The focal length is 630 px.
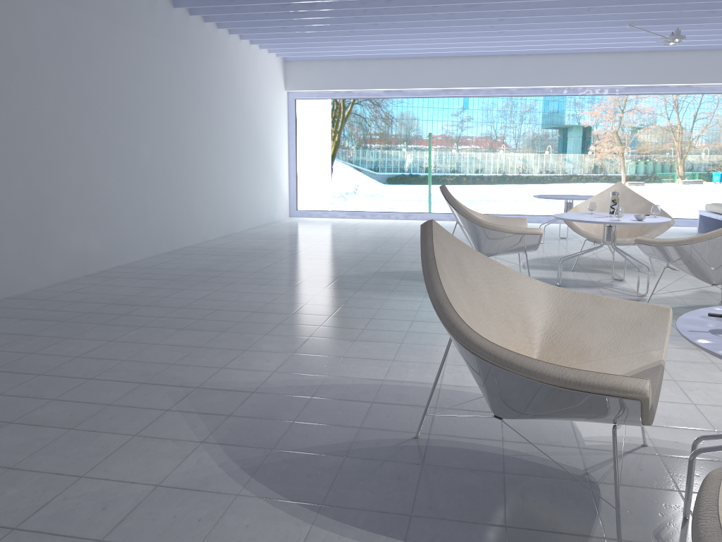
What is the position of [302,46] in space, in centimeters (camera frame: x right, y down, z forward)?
(-81, -309, 861)

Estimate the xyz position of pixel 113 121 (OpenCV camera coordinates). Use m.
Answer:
(-2.15, -1.30, 5.43)

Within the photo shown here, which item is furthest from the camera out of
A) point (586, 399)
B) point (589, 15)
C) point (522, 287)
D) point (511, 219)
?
point (589, 15)

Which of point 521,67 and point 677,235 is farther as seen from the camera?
point 521,67

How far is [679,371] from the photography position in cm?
286

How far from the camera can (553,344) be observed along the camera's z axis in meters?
2.14

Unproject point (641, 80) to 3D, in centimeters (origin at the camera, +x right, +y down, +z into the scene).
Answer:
(396, -268, 880)

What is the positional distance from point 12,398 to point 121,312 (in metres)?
1.41

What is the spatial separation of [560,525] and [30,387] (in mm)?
2157

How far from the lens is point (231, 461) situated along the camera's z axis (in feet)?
6.54

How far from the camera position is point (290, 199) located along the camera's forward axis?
10283 millimetres

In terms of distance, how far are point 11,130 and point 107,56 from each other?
136cm

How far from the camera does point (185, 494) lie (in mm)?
1795

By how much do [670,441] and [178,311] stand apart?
286 centimetres

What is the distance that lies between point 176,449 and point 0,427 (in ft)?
2.30

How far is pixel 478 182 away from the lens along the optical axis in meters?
11.2

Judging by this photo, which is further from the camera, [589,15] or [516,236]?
[589,15]

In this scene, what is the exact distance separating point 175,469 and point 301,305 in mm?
2226

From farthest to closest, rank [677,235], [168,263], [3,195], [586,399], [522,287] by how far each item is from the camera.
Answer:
[677,235]
[168,263]
[3,195]
[522,287]
[586,399]

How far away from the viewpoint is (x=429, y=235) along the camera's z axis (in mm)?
1965

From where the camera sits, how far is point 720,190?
411 inches

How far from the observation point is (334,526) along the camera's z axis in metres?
1.64

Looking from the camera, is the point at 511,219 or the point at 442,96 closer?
the point at 511,219
